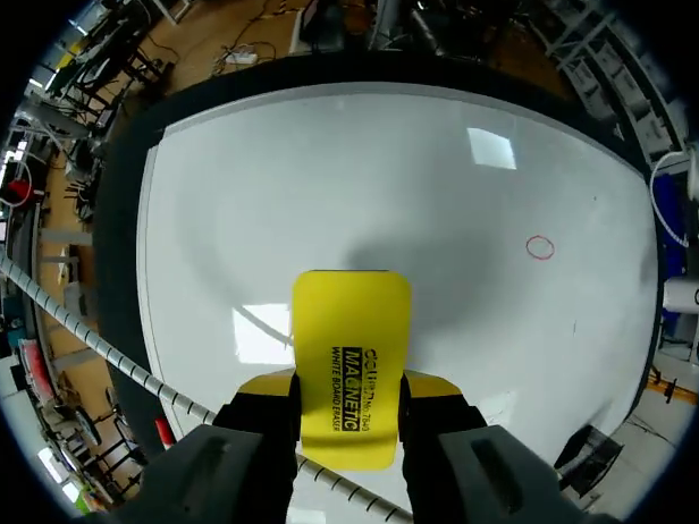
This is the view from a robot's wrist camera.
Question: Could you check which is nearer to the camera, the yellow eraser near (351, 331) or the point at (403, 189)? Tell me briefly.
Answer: The yellow eraser near (351, 331), by the look of it.

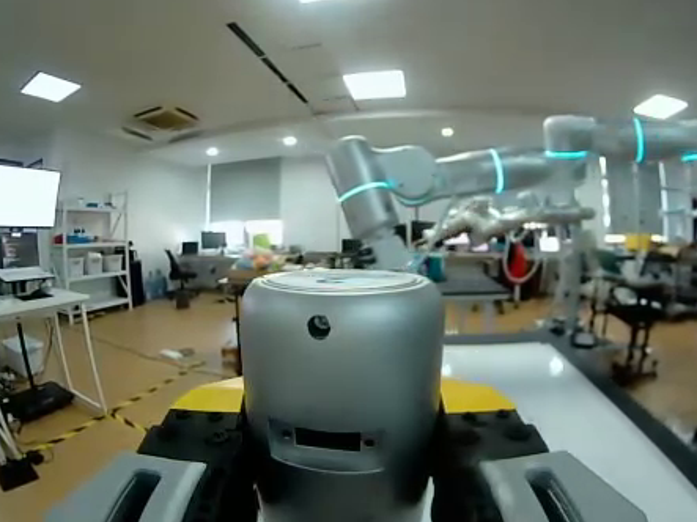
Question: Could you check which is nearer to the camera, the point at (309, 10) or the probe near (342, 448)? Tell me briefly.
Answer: The probe near (342, 448), by the look of it.

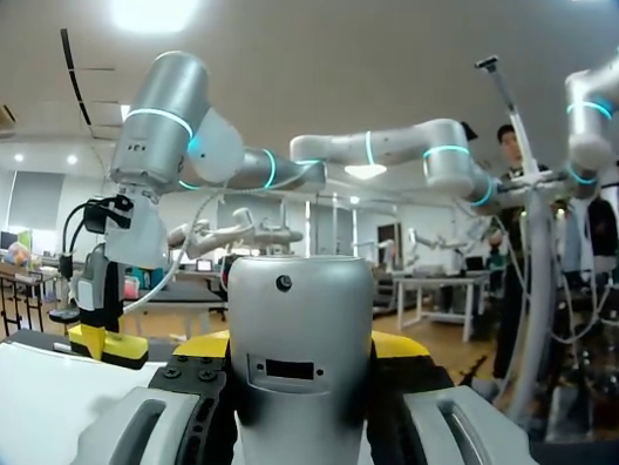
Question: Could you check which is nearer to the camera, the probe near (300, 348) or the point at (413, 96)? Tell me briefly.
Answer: The probe near (300, 348), by the look of it.

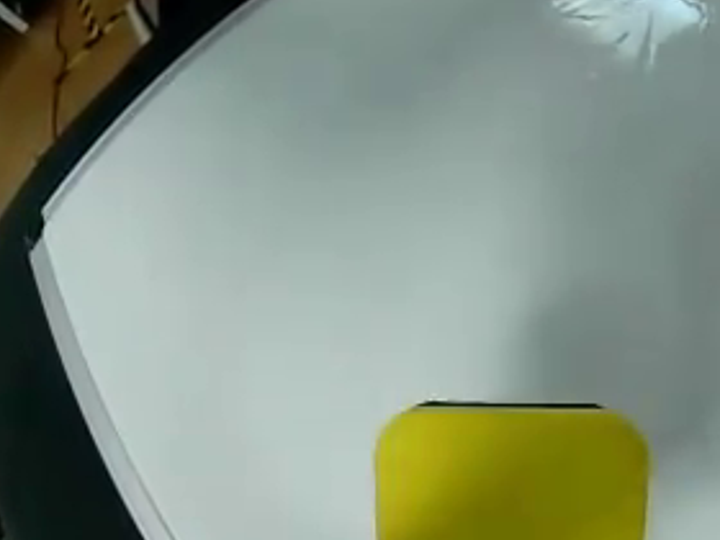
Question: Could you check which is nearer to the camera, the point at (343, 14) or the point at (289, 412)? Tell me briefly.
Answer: The point at (289, 412), by the look of it.

